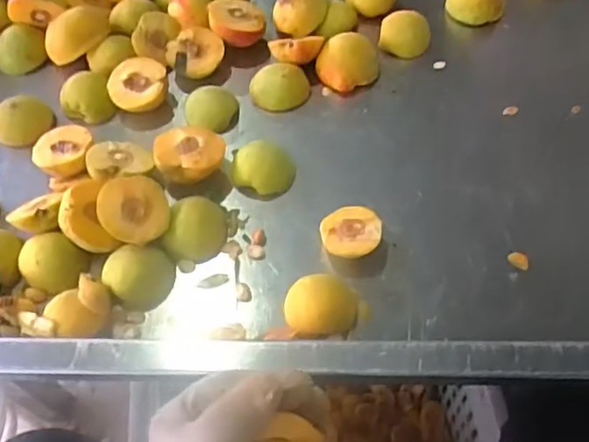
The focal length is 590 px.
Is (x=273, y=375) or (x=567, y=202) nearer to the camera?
(x=273, y=375)

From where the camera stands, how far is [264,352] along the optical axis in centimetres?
43.1

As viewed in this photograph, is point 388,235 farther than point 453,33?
No

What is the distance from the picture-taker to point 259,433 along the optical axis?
281 mm

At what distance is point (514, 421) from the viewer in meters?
0.490

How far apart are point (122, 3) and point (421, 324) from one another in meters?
0.482

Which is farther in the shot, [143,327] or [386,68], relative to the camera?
[386,68]

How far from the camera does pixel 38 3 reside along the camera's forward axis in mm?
630

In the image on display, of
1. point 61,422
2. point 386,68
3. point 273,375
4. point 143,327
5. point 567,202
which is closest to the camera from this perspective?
point 273,375

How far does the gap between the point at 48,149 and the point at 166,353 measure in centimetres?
25.0

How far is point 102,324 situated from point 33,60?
0.330 m

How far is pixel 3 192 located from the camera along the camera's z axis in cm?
57.4

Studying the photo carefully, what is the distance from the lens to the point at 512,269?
487 mm

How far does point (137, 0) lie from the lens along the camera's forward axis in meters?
0.671

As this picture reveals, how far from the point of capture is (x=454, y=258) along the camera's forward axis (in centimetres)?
50.3

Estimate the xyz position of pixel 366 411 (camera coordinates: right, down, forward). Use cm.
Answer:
(8.5, 22.3, 69.5)

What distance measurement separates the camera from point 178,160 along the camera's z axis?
1.750 feet

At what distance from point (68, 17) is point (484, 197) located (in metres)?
0.462

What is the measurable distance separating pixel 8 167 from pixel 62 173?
0.085 meters

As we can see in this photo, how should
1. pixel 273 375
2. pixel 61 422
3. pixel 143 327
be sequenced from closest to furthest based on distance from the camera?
pixel 273 375, pixel 143 327, pixel 61 422

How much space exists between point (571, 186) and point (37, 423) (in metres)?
0.713

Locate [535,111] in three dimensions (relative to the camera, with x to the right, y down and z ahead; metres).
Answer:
(0.237, -0.107, 0.584)

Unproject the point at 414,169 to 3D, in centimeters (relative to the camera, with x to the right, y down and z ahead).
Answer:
(11.4, -4.9, 56.5)
